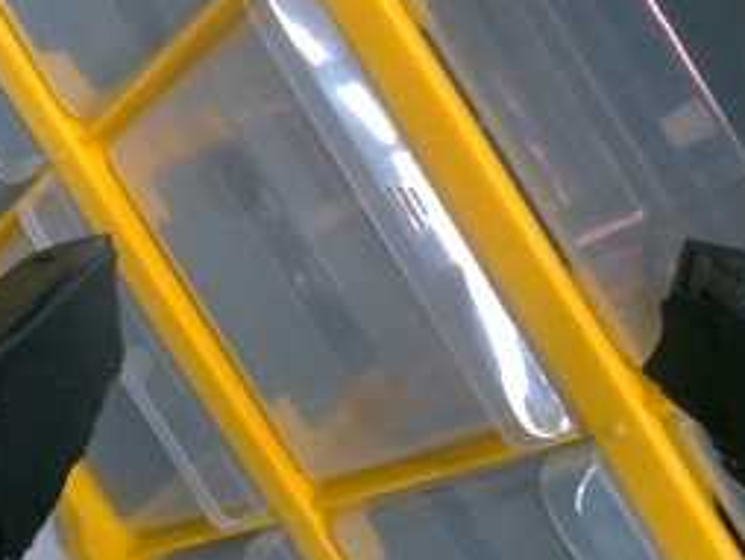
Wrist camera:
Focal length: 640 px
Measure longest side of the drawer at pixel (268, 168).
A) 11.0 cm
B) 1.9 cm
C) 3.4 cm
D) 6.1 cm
A) 11.0 cm
